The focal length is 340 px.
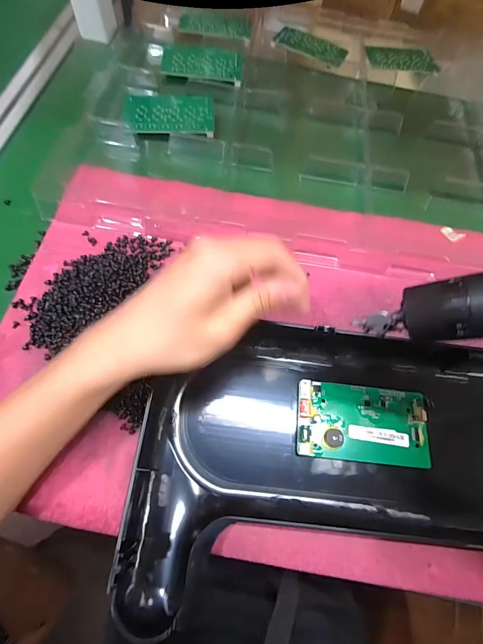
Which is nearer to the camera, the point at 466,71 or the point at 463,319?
the point at 463,319

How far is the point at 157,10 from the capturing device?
500 millimetres

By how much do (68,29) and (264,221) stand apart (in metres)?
0.415

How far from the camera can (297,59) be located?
471mm

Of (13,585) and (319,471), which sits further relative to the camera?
(13,585)

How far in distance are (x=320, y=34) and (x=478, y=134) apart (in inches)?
11.48

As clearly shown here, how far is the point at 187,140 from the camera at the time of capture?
1.242 ft

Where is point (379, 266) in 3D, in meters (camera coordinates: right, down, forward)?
(0.142, -0.057, 0.349)

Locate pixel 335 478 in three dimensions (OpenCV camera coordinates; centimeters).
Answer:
(7.5, 12.5, 27.0)

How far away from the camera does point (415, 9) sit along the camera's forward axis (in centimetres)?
164.3

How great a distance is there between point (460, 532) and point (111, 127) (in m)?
0.503

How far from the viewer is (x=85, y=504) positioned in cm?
25.0

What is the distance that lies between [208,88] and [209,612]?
59.0 cm

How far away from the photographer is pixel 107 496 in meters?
0.253

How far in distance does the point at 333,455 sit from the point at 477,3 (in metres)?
2.195

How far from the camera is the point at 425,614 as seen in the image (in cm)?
55.9

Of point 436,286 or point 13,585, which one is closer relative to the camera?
point 436,286

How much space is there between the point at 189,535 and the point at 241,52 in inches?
22.39

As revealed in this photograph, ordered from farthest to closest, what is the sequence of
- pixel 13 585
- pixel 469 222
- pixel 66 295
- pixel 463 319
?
1. pixel 13 585
2. pixel 469 222
3. pixel 66 295
4. pixel 463 319

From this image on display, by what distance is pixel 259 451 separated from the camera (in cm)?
27.1

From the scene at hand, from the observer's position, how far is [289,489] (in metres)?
0.261

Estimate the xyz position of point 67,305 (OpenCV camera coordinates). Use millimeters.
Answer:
(-150, -15, 292)

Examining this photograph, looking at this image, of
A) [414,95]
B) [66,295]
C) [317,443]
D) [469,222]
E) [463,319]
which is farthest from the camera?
[414,95]
